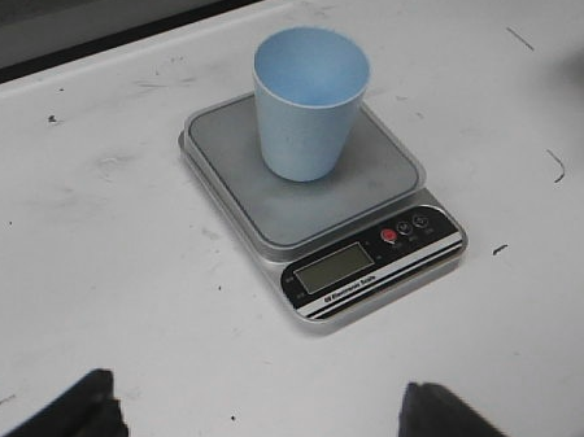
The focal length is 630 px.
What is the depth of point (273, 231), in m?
0.436
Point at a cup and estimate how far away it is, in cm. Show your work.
Position in the image: (312, 73)
Opposite edges: (311, 27), (311, 179)
Size in pixels = 179 - 27 = 152 px
Physical size ≈ 9.9 cm
Distance = focal length * physical size / size in pixels = 630 * 9.9 / 152 = 41.0 cm
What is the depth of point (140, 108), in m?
0.545
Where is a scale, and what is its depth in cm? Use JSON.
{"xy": [345, 241], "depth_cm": 45.2}
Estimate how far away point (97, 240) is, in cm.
46.8
